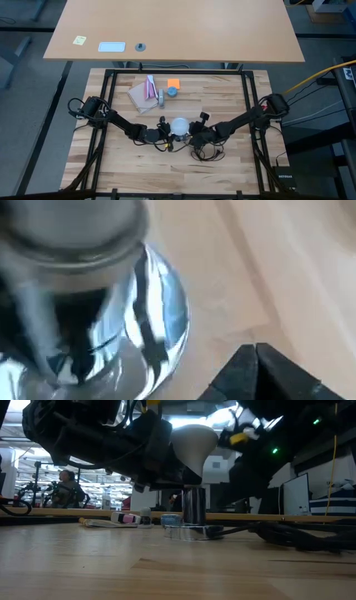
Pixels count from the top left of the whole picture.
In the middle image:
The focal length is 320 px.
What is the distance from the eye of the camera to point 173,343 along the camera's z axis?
0.162 meters

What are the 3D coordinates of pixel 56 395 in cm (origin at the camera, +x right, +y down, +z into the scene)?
(-5.0, 4.0, 14.1)

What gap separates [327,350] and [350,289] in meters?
0.056

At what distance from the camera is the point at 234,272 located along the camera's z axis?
0.192 meters

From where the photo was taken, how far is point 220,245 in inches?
7.85

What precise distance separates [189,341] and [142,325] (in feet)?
0.081

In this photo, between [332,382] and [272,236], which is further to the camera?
[272,236]

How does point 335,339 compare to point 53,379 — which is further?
point 335,339

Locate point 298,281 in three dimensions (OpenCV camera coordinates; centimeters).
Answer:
(7.8, -1.3, 20.0)

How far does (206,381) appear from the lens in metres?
0.157

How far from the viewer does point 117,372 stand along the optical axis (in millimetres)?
150

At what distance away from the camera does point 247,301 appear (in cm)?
18.4

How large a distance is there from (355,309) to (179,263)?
4.77 inches

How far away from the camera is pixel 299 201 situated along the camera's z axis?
237 millimetres

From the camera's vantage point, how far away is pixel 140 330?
16.1 cm

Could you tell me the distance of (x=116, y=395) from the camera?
0.146 m

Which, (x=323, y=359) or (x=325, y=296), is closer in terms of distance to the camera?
(x=323, y=359)

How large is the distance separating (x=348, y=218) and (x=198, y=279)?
0.484 ft

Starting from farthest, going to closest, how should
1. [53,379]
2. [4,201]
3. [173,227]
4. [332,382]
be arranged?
[173,227]
[332,382]
[53,379]
[4,201]

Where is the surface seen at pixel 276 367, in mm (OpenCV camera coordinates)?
(26, 18, 82)

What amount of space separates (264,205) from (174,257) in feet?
0.284

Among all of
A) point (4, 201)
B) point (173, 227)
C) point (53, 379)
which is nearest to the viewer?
point (4, 201)

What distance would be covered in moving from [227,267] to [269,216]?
0.060 m
